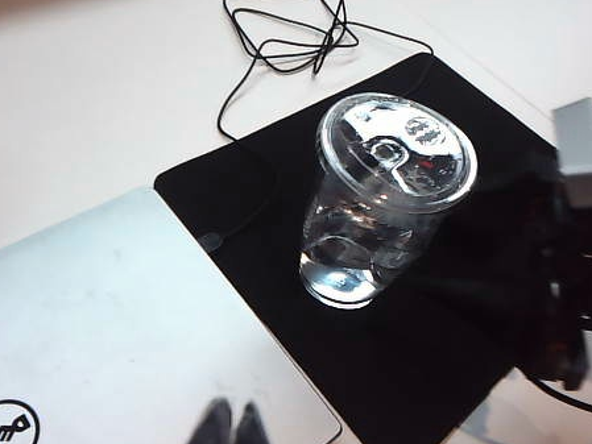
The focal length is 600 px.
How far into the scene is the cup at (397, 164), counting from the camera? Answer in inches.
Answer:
13.6 in
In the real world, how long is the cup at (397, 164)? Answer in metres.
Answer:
0.140 m
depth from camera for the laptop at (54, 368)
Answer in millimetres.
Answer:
365 mm
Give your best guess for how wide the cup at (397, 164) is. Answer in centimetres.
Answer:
8.0 cm
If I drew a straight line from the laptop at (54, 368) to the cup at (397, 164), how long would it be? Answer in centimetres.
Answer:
24.0 cm
